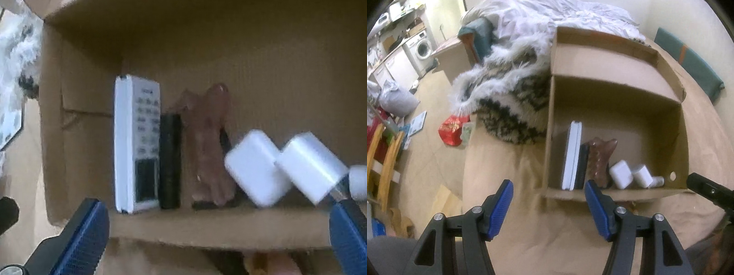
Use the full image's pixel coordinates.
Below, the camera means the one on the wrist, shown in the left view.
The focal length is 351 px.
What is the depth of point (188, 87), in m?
0.312
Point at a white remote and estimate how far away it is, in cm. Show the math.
Pixel: (138, 145)
Edge pixels: (112, 144), (159, 144)
Span in pixels = 159 − 112 = 47 px
True span ≈ 4.2 cm
Depth = focal length × true span / span in pixels = 351 × 4.2 / 47 = 31.4 cm
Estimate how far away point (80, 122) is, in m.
0.298
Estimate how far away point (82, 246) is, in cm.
8.9
